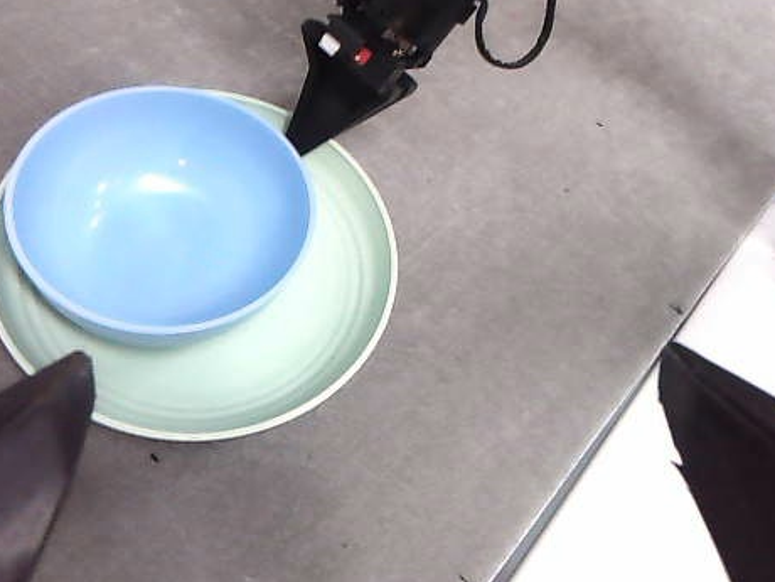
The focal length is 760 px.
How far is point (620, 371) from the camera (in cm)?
44.2
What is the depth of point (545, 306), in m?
0.46
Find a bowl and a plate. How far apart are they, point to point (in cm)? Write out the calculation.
Bowl: pixel (157, 208), depth ≈ 43.3 cm
Plate: pixel (332, 302), depth ≈ 42.9 cm
Gap across the image ≈ 11.3 cm
Depth gap = 43.3 − 42.9 = 0.4 cm
Total distance = √(gap across the image² + depth gap²) = √(11.3² + 0.4²) = 11.3 cm
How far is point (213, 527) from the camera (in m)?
0.35
